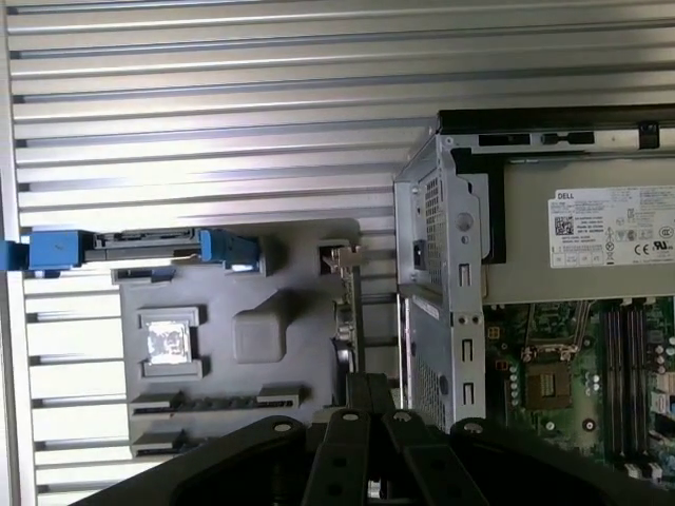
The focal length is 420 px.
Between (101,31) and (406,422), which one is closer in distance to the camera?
(406,422)

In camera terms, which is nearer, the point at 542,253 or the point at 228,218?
the point at 542,253

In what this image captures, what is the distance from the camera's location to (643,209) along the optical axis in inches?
8.85

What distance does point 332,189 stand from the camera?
37.8 cm

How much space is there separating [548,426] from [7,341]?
1.636 ft

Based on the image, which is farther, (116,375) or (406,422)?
(116,375)

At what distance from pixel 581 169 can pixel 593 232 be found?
0.035 m

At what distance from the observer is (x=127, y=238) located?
225mm

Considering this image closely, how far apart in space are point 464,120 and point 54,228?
36.7cm

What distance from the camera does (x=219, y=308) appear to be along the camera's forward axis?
0.370 metres

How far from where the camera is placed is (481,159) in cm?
21.1

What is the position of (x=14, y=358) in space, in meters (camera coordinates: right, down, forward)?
(-0.296, 0.092, 0.377)

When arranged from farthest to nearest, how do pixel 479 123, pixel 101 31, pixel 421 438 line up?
pixel 101 31
pixel 479 123
pixel 421 438

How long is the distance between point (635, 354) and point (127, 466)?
46.5cm

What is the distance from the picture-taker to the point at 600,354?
1.207 feet

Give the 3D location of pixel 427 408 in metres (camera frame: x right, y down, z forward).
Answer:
(0.058, 0.098, 0.270)

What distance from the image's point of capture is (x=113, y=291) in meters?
0.377

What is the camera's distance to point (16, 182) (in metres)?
0.377

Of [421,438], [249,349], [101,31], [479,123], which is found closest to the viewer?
[421,438]

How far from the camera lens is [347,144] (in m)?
0.377

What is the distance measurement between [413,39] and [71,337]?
41.5 centimetres

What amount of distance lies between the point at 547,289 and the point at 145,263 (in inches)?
8.68

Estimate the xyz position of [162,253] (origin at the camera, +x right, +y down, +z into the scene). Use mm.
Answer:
(-95, -2, 224)
